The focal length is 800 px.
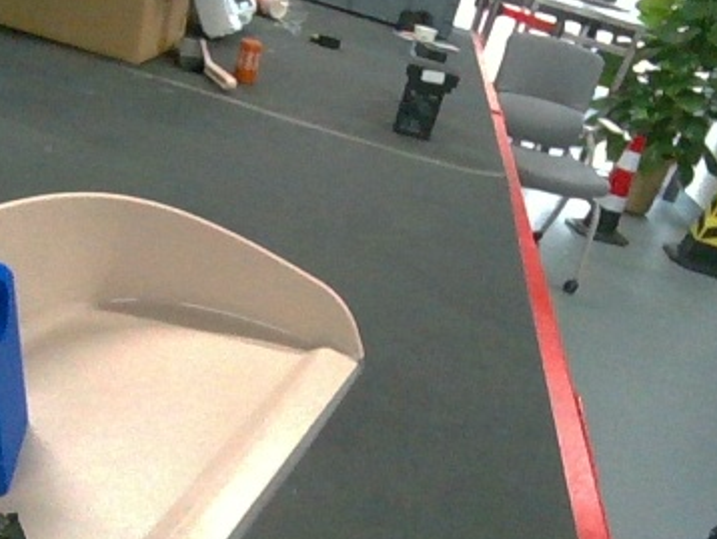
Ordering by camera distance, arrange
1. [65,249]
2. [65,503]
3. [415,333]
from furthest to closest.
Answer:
[415,333] > [65,249] > [65,503]

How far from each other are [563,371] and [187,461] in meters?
0.622

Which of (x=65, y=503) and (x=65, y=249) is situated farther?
(x=65, y=249)

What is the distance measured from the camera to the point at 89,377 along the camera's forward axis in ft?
1.197

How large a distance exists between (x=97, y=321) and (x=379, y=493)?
29.5 centimetres

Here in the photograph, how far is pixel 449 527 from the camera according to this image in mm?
594

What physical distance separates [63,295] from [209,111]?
1.059m

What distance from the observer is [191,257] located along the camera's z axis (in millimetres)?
414

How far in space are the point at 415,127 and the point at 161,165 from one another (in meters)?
0.675

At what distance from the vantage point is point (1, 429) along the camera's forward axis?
0.283 m

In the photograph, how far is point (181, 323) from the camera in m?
0.412

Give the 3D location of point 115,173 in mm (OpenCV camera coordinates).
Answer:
(-317, -124, 1032)

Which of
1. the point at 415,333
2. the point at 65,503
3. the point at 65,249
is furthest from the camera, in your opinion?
the point at 415,333

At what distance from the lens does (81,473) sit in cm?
31.8

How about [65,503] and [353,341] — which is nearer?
[65,503]

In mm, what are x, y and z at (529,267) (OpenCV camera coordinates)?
(231, 0, 1137)

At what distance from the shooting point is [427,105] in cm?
161.8

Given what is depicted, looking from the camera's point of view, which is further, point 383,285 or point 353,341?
point 383,285

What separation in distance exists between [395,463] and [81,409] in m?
0.352

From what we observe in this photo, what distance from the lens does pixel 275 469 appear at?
1.099 feet

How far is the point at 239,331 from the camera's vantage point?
0.416 m

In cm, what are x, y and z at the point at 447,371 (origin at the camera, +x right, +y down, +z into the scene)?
(8.8, 10.4, 81.8)

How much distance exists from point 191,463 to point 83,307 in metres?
0.111
